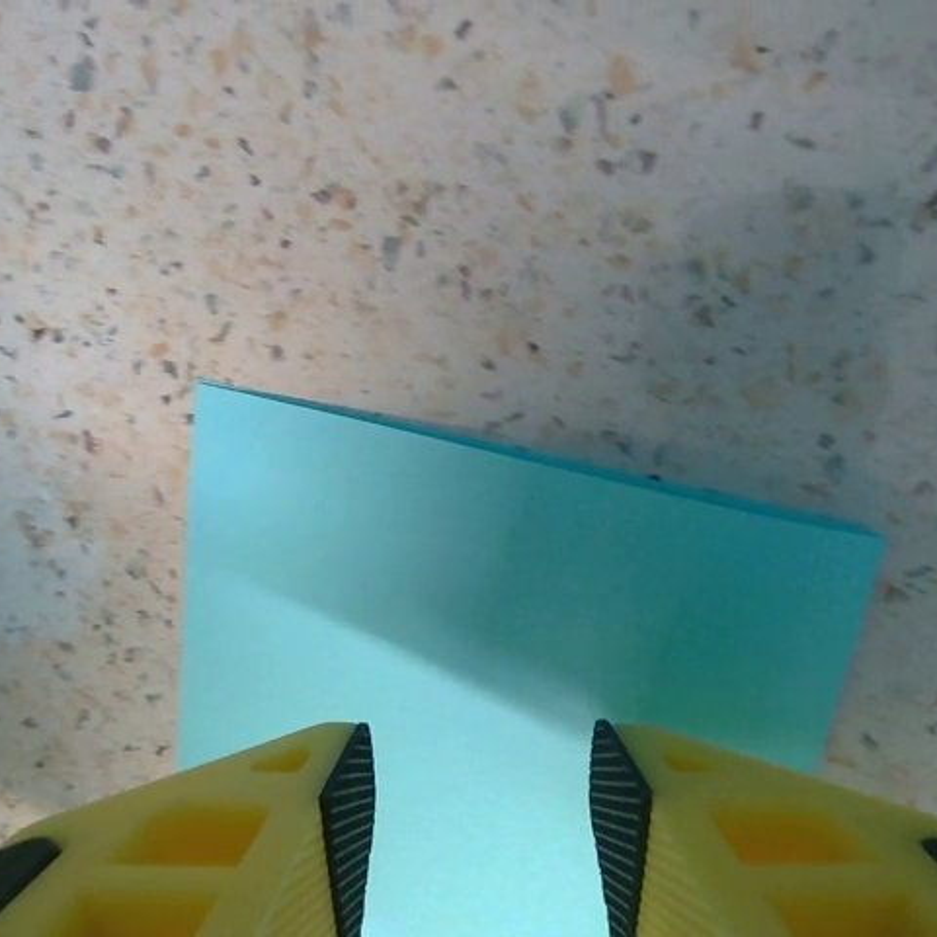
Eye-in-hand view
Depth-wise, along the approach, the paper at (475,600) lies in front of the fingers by 0.8 inches.
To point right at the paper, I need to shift 0.0 inches to the left and 0.4 inches up.
